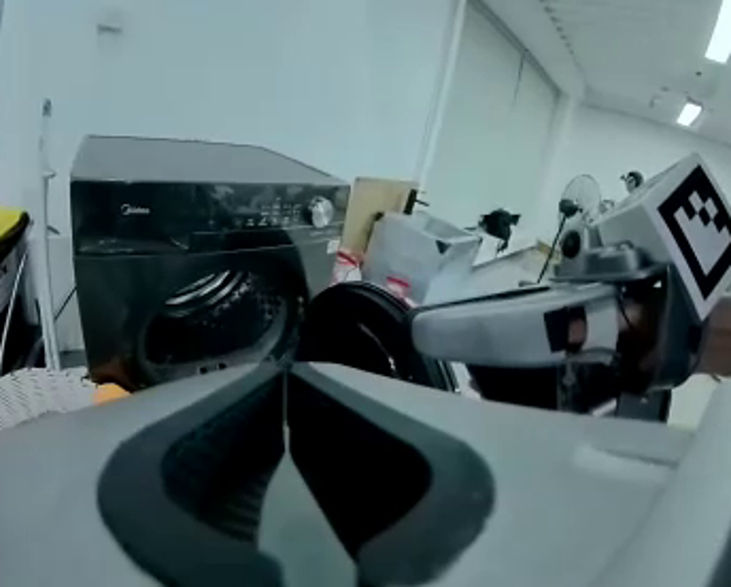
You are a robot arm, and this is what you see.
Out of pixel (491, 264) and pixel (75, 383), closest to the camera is pixel (75, 383).
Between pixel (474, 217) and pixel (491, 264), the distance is 1019 mm.
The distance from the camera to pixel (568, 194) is 3243 mm.
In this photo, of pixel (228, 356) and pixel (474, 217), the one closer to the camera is pixel (228, 356).
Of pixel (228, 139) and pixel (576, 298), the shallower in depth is pixel (576, 298).
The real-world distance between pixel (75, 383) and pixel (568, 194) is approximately 4090 mm.
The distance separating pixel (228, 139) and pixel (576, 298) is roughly 1307 mm.
